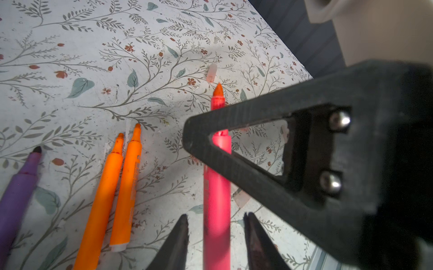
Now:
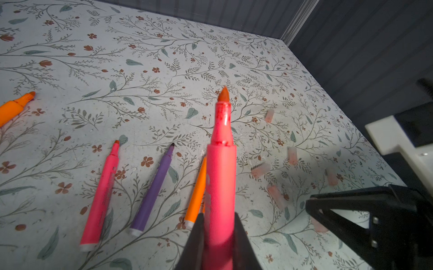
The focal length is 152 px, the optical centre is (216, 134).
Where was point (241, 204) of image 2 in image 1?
[178, 204]
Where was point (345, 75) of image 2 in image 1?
[296, 13]
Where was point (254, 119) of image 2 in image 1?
[190, 81]
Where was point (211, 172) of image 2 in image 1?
moved
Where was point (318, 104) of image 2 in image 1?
[270, 52]
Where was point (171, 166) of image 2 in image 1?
[41, 186]
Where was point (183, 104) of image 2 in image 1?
[61, 74]
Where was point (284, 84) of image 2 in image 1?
[229, 30]
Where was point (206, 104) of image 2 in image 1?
[110, 68]
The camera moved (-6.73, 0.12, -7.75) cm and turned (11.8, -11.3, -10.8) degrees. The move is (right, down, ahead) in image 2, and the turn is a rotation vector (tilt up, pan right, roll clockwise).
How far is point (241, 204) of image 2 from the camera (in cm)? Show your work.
In image 1: (178, 204)
Lens distortion: small, but non-square pixels can throw off triangulation
Depth ≈ 24.2 cm
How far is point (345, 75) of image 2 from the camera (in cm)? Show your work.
In image 1: (296, 13)
Lens distortion: small, but non-square pixels can throw off triangulation
Depth ≈ 57.4 cm
